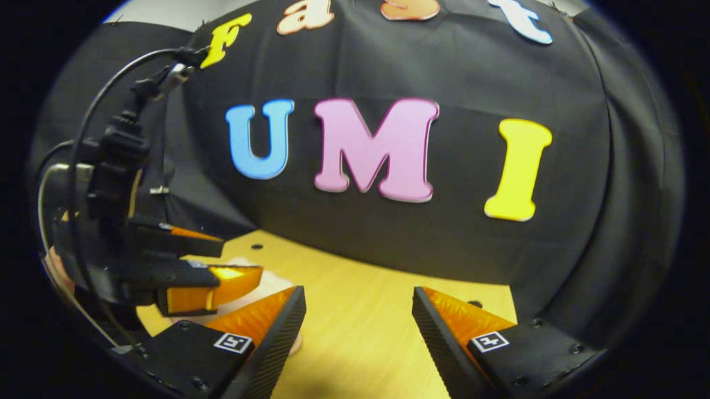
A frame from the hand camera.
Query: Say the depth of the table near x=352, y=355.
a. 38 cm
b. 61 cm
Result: a
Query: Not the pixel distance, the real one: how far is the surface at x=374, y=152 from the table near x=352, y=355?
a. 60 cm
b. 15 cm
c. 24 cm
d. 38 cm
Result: a
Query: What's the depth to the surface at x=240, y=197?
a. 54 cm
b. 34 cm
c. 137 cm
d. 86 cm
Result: d
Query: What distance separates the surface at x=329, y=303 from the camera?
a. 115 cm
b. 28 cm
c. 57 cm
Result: c
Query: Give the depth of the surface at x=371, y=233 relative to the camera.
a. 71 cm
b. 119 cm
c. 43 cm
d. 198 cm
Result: a
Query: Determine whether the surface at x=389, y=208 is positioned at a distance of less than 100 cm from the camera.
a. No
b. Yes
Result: b
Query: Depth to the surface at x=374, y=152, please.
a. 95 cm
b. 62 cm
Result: b
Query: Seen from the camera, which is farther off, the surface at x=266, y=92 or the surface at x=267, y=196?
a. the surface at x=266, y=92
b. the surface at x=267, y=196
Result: b
